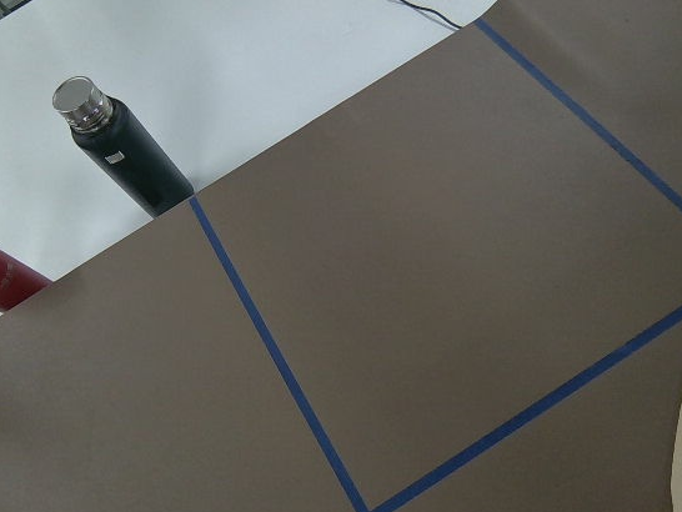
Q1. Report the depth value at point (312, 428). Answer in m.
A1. 0.533

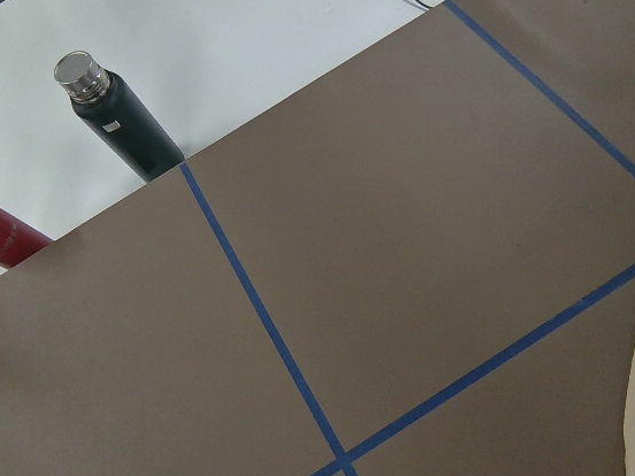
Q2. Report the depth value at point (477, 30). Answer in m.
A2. 0.659

